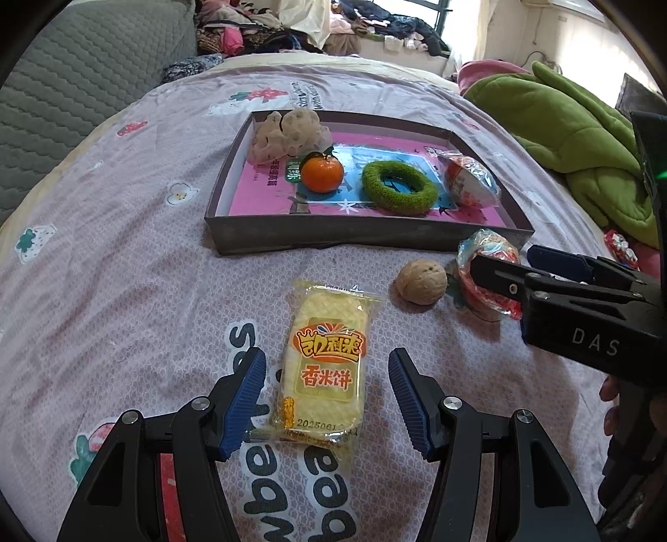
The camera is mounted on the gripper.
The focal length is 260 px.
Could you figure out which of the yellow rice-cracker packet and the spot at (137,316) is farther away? the spot at (137,316)
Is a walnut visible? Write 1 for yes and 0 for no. 1
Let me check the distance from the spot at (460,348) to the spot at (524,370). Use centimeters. 6.0 centimeters
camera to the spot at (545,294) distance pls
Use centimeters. 7.8 centimeters
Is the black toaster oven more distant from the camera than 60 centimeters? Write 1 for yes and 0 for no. I can't tell, because I don't see any black toaster oven.
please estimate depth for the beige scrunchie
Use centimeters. 22.7 centimeters
